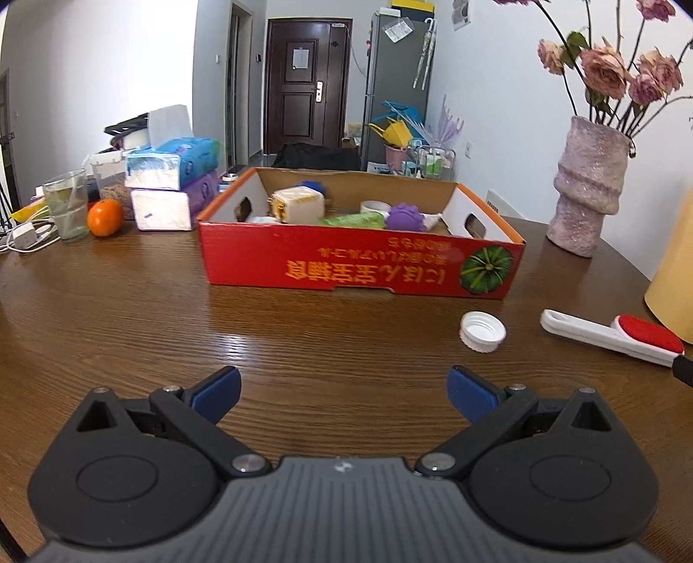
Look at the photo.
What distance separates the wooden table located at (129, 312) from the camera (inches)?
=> It's 10.6 in away.
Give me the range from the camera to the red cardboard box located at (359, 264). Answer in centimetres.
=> The depth is 30.4 cm.
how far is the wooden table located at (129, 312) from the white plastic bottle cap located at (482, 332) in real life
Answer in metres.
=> ~0.333 m
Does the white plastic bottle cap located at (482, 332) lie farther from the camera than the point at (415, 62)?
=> No
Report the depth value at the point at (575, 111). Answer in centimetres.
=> Roughly 39.2 cm from the viewpoint.
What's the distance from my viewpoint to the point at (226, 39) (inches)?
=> I'd say 94.8 in.
